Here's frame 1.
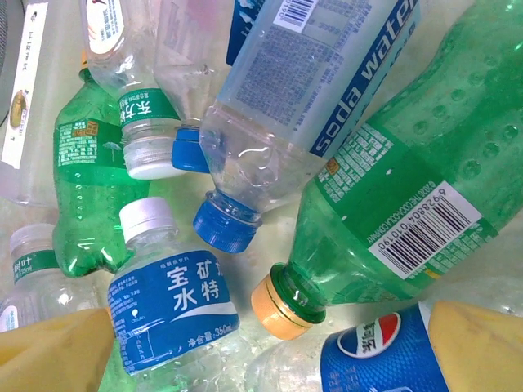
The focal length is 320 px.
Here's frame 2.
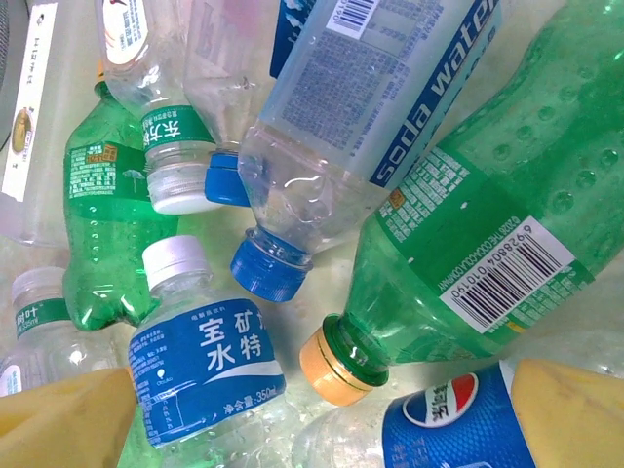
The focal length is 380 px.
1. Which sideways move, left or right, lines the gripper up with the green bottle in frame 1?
right
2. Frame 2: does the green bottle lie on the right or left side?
right
